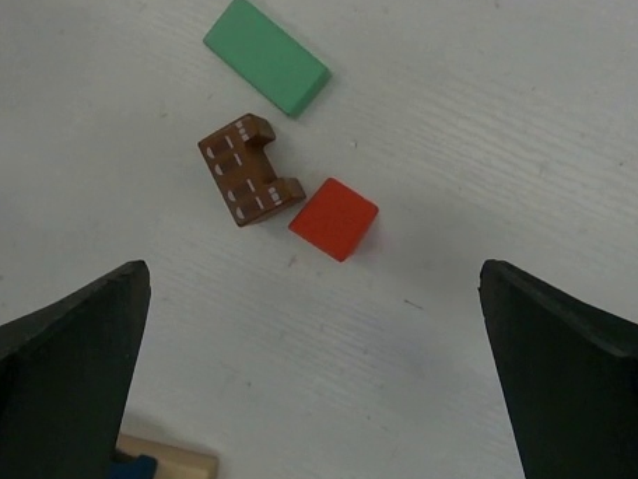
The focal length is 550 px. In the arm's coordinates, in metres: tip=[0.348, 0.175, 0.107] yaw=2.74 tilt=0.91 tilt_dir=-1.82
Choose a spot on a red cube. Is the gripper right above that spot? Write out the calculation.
Red cube: pixel (335, 220)
Going straight down, the gripper lands at: (365, 238)
Offset right in the picture ≈ -0.013 m
Offset up in the picture ≈ 0.008 m
Picture right, in the arm's axes = (cos(yaw), sin(yaw)) = (cos(2.74), sin(2.74)) = (-0.920, 0.391)
Picture up, in the arm's axes = (-sin(yaw), cos(yaw)) = (-0.391, -0.920)
Move = offset right * picture right + offset up * picture up = -0.013 * (-0.920, 0.391) + 0.008 * (-0.391, -0.920) = (0.009, -0.012) m
Goal = tip + move = (0.348, 0.175) + (0.009, -0.012) = (0.357, 0.163) m
Length of the move = sqrt(0.009^2 + (-0.012)^2) = 0.015 m
Lined up (within 0.02 m)? 0.015 < 0.02, so yes
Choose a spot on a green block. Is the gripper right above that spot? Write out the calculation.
Green block: pixel (260, 52)
Going straight down, the gripper lands at: (365, 238)
Offset right in the picture ≈ -0.049 m
Offset up in the picture ≈ 0.087 m
Picture right, in the arm's axes = (cos(yaw), sin(yaw)) = (cos(2.74), sin(2.74)) = (-0.920, 0.391)
Picture up, in the arm's axes = (-sin(yaw), cos(yaw)) = (-0.391, -0.920)
Move = offset right * picture right + offset up * picture up = -0.049 * (-0.920, 0.391) + 0.087 * (-0.391, -0.920) = (0.011, -0.099) m
Goal = tip + move = (0.348, 0.175) + (0.011, -0.099) = (0.359, 0.076) m
Length of the move = sqrt(0.011^2 + (-0.099)^2) = 0.100 m
Lined up (within 0.02 m)? 0.100 >= 0.02, so no
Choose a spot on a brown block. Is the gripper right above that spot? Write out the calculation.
Brown block: pixel (258, 193)
Going straight down, the gripper lands at: (365, 238)
Offset right in the picture ≈ -0.045 m
Offset up in the picture ≈ 0.020 m
Picture right, in the arm's axes = (cos(yaw), sin(yaw)) = (cos(2.74), sin(2.74)) = (-0.920, 0.391)
Picture up, in the arm's axes = (-sin(yaw), cos(yaw)) = (-0.391, -0.920)
Move = offset right * picture right + offset up * picture up = -0.045 * (-0.920, 0.391) + 0.020 * (-0.391, -0.920) = (0.034, -0.036) m
Goal = tip + move = (0.348, 0.175) + (0.034, -0.036) = (0.382, 0.139) m
Length of the move = sqrt(0.034^2 + (-0.036)^2) = 0.050 m
Lined up (within 0.02 m)? 0.050 >= 0.02, so no
